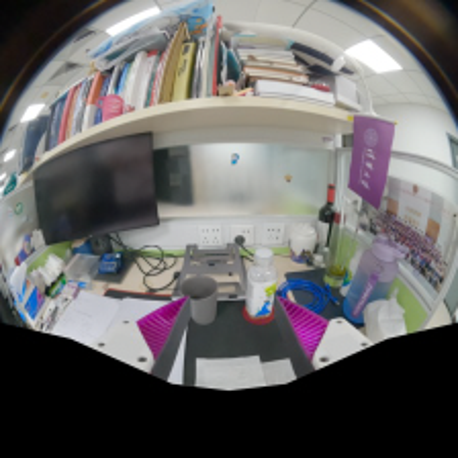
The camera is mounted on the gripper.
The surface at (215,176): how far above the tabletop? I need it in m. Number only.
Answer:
0.300
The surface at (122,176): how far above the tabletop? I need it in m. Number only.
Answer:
0.341
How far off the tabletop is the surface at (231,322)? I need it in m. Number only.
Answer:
0.000
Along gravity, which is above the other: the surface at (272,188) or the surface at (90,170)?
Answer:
surface at (90,170)
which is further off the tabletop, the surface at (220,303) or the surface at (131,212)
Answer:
surface at (131,212)
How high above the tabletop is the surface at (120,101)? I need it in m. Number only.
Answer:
0.551
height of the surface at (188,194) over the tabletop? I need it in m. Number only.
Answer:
0.240
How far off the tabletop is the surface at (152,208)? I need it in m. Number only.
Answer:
0.216
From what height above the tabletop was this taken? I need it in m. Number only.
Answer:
0.363
